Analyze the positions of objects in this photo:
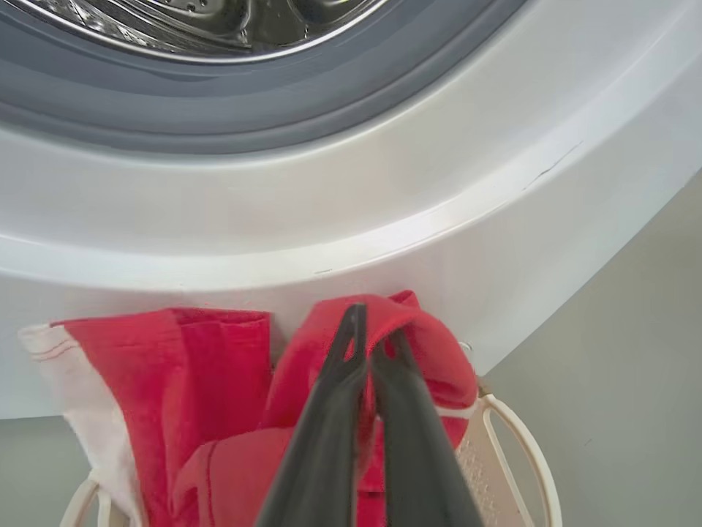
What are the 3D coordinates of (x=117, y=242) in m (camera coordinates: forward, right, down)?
(0.218, -0.141, -0.013)

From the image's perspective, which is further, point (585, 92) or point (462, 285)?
point (462, 285)

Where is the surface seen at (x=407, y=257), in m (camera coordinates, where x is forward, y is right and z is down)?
(0.228, 0.037, -0.004)

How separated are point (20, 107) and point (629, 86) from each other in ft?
0.92

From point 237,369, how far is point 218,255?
0.08 m

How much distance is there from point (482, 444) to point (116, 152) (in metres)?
0.34

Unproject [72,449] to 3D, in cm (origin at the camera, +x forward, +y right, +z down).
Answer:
(32.4, -26.2, 17.4)

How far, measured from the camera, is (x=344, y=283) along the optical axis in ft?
0.78

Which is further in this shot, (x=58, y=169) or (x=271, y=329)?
(x=271, y=329)

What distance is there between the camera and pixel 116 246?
22.0 centimetres

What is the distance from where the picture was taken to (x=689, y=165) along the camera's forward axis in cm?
17.0

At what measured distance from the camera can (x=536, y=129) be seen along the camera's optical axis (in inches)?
6.83

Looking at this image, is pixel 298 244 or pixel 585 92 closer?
pixel 585 92

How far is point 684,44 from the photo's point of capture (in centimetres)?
13.7

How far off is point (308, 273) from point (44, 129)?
0.500 feet

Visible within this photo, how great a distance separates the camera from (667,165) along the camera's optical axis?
0.17m

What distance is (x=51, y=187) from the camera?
0.629 feet

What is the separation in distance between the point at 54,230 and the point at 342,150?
0.585ft

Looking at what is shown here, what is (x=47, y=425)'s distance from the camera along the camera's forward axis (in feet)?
1.08

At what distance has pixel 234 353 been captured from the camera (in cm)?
24.1
